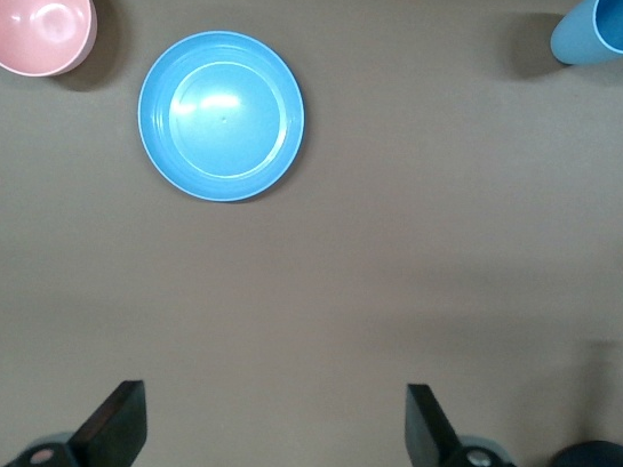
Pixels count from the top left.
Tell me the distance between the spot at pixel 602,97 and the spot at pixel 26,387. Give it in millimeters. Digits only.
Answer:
852
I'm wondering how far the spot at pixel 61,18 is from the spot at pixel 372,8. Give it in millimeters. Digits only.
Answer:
371
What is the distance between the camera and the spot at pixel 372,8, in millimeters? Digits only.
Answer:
531
